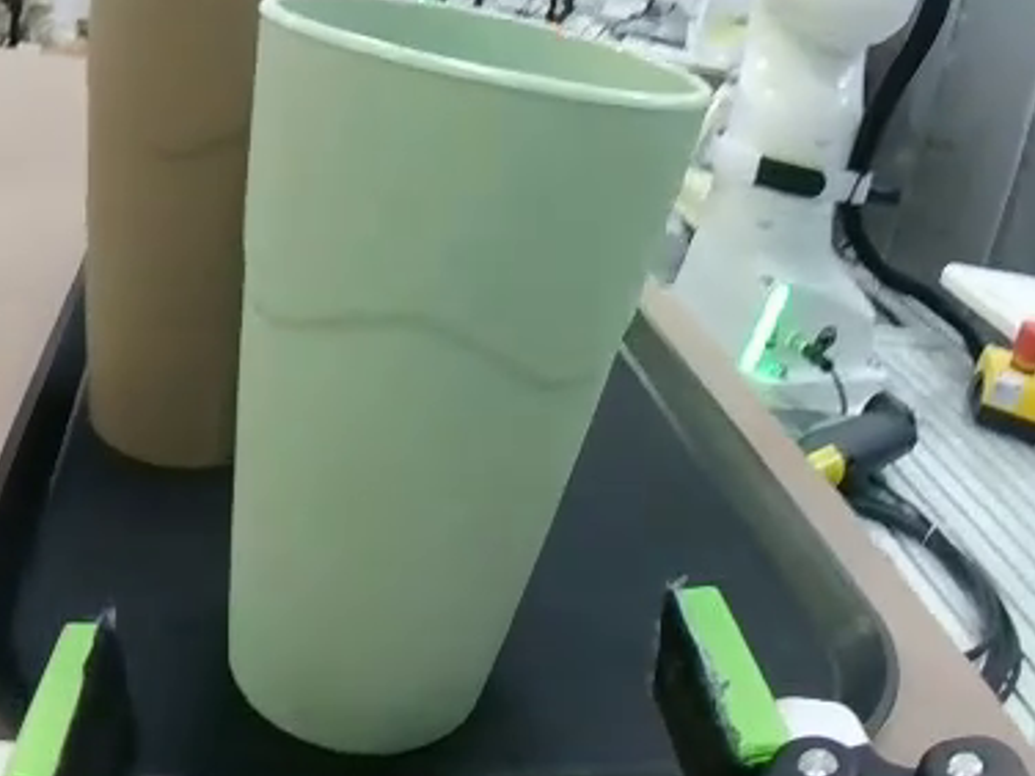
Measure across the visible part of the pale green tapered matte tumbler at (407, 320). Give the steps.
Physical size ≈ 16.3 cm
Endpoints: (288, 731), (496, 17)
Apparent size = √((496 - 288)² + (731 - 17)²) = 744 px
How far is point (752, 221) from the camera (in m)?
0.747
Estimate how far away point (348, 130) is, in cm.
14.9
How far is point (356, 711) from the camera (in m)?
0.203
